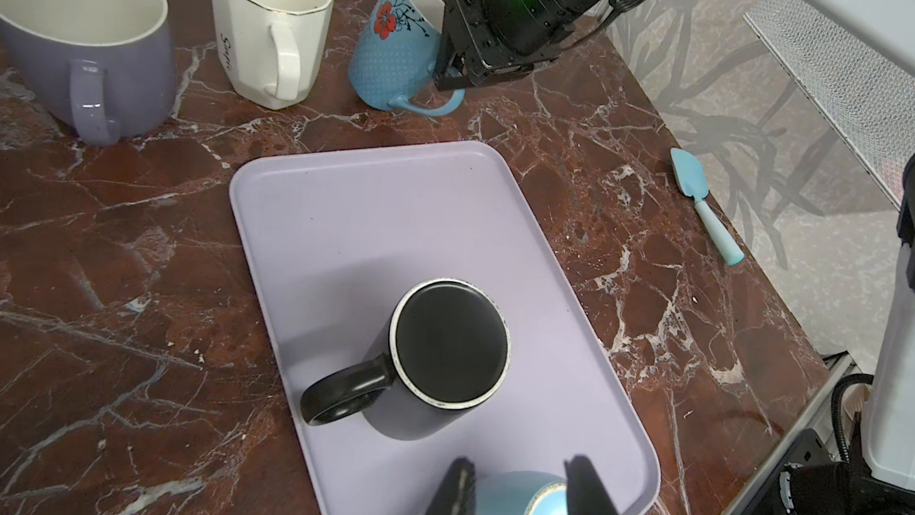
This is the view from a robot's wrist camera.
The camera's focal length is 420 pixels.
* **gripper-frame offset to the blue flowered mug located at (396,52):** 0.11 m to the left, then 0.06 m up, then 0.35 m forward
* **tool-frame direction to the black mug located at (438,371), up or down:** down
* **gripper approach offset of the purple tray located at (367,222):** 0.29 m
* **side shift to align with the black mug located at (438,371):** 0.05 m to the left
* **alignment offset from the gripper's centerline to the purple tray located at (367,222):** 0.13 m to the left, then 0.07 m down
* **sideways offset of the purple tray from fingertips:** 0.13 m to the left
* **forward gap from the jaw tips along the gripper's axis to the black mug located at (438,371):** 0.13 m
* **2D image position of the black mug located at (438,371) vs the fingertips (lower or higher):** higher
